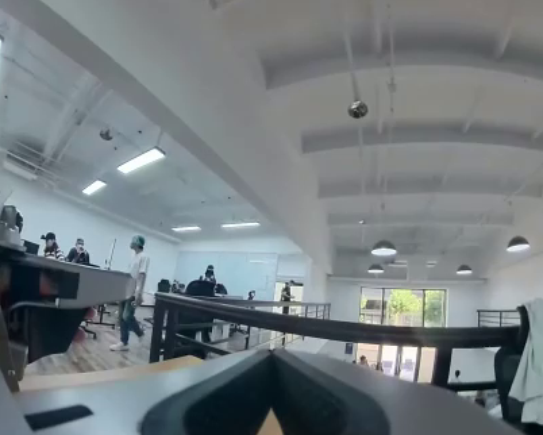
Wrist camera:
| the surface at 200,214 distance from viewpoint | 600.8cm |
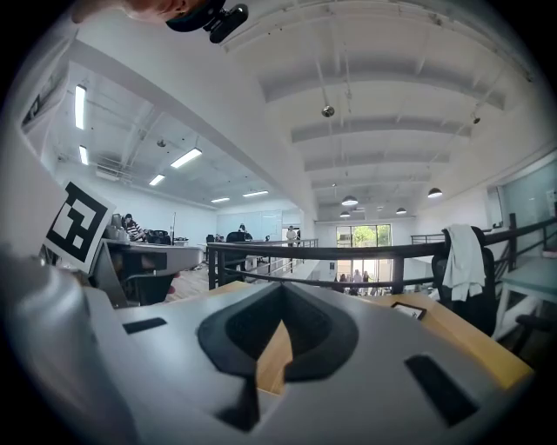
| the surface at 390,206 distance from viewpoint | 482.8cm |
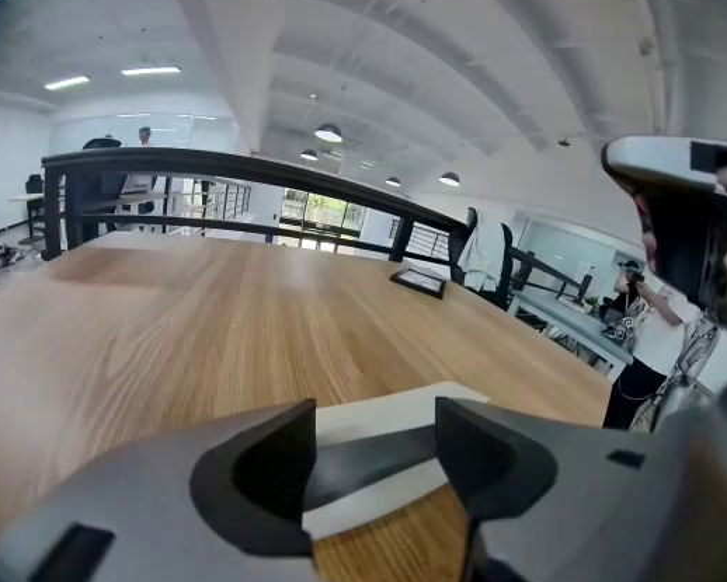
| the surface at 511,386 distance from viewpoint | 23.5cm |
